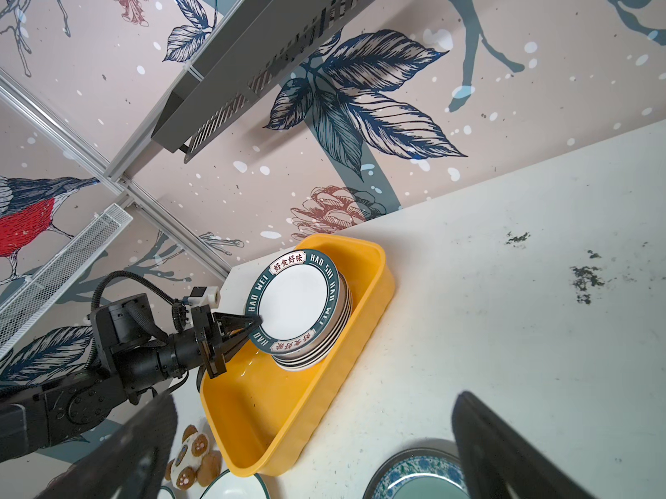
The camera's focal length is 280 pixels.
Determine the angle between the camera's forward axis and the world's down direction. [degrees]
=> 57 deg.
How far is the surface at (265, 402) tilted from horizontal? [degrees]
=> 0 deg.
